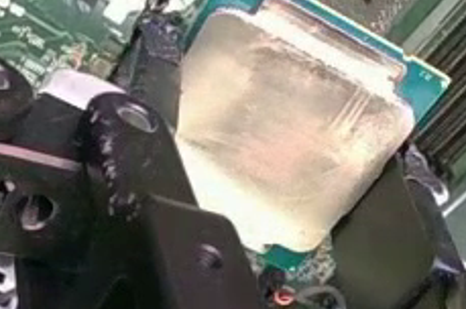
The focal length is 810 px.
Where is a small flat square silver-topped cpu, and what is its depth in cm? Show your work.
Pixel: (294, 120)
Endpoints: (181, 62), (375, 178)
Size in the image = √((375 - 181)² + (178 - 62)²) = 226 px
Physical size ≈ 4.2 cm
Depth = focal length × physical size / size in the image = 810 × 4.2 / 226 = 15.1 cm
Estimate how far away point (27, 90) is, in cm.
10.6
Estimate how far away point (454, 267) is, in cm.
12.6
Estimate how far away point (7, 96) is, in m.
0.10
